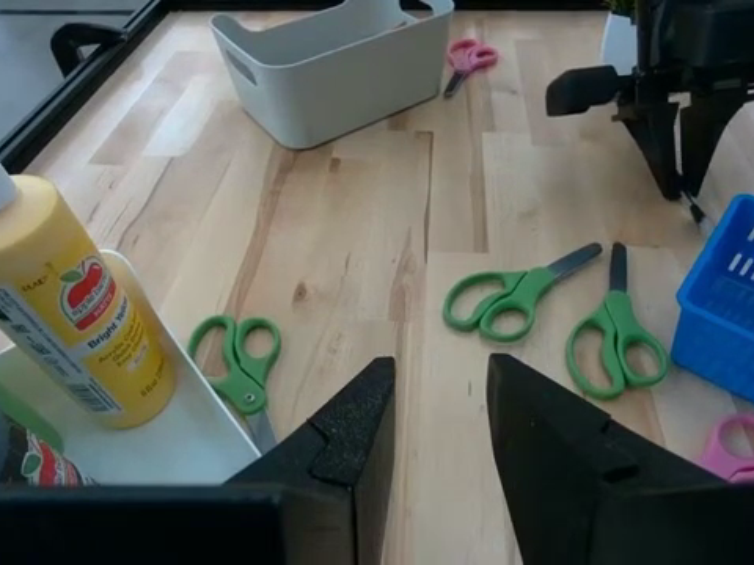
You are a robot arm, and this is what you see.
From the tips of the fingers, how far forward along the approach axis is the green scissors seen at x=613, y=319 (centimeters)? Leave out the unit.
19.1
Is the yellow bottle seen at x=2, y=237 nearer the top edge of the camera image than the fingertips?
yes
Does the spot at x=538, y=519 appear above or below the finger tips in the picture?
below
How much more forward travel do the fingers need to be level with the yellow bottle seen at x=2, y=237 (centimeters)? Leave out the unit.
7.7
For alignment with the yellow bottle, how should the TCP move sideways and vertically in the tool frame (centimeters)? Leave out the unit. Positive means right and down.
-15.0, -1.1
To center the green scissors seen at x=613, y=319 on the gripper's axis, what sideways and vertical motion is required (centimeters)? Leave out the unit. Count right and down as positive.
+12.4, +7.0
